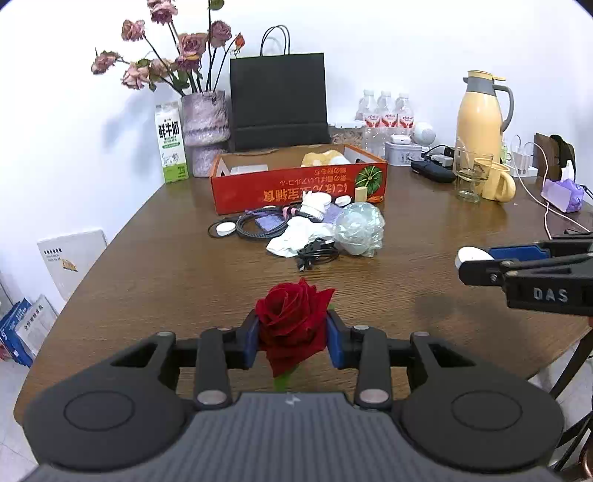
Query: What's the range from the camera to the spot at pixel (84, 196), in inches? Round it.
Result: about 31 in
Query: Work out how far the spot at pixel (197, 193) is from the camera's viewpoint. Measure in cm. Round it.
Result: about 61 cm
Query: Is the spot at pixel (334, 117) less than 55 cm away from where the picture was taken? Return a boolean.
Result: false
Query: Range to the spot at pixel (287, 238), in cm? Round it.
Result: about 35 cm
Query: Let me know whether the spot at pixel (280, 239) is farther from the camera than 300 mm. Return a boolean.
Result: true
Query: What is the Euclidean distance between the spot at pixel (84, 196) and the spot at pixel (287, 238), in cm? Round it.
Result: about 90 cm
